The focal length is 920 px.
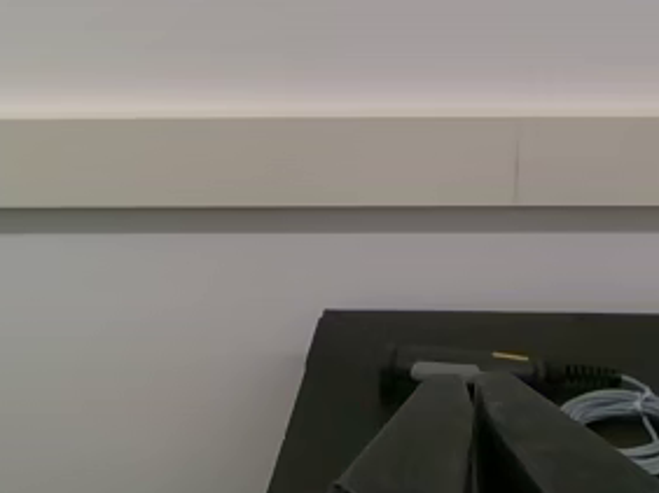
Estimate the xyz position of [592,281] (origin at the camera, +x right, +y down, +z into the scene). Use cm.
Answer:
(33.5, 4.5, 114.5)

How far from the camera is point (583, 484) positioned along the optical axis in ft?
0.24

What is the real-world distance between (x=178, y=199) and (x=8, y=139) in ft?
0.68

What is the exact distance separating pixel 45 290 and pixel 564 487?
3.794 ft

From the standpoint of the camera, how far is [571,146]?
104.4cm

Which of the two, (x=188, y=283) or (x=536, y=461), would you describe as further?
(x=188, y=283)

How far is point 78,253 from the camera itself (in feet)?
3.77

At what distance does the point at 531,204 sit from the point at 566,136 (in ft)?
0.31

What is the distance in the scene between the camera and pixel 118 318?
1.18m

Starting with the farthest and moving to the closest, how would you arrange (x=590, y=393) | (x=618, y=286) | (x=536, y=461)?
(x=618, y=286)
(x=590, y=393)
(x=536, y=461)

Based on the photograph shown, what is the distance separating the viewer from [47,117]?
1.07m

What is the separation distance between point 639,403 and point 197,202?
0.55 meters

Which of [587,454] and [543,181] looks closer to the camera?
[587,454]

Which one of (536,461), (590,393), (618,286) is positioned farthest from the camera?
(618,286)

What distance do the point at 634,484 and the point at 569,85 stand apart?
3.335 ft

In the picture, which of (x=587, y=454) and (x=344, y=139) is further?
(x=344, y=139)

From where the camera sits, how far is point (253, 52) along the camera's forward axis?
1.05 metres

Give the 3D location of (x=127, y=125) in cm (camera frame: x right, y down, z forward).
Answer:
(-23.0, -13.9, 106.3)

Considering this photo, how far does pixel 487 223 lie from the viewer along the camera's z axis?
44.40 inches

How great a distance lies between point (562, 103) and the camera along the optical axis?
1.04 m

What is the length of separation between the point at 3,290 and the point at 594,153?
746 millimetres

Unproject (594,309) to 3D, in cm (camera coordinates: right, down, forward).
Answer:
(34.3, 8.1, 116.0)

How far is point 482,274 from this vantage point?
45.20 inches
